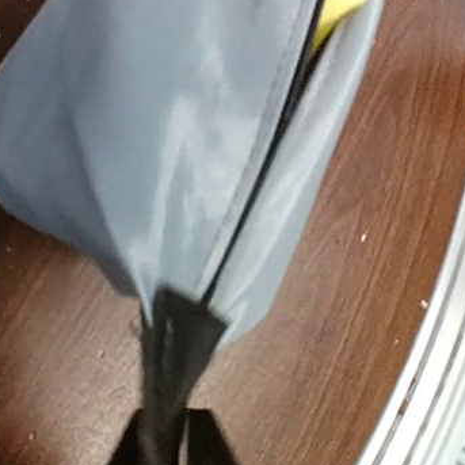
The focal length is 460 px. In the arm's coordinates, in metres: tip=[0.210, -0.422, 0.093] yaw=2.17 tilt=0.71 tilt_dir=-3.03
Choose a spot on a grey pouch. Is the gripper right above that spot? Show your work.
Grey pouch: pixel (159, 124)
Spot straight below the gripper: (94, 365)
Error right in the image ≈ -0.012 m (as if seen from straight overhead; perspective puts the point's pixel right of the landing spot)
Error up in the image ≈ 0.061 m
Image right, in the arm's axes = (cos(yaw), sin(yaw)) = (cos(2.17), sin(2.17)) = (-0.564, 0.826)
Image up, in the arm's axes = (-sin(yaw), cos(yaw)) = (-0.826, -0.564)
Move = error right × image right + error up × image up = -0.012 × (-0.564, 0.826) + 0.061 × (-0.826, -0.564) = (-0.044, -0.044) m
Goal = tip + move = (0.210, -0.422) + (-0.044, -0.044) = (0.166, -0.466) m
Distance to move = √((-0.044)² + (-0.044)²) = 0.062 m
Lined up (within 0.02 m)? 0.062 ≥ 0.02, so no
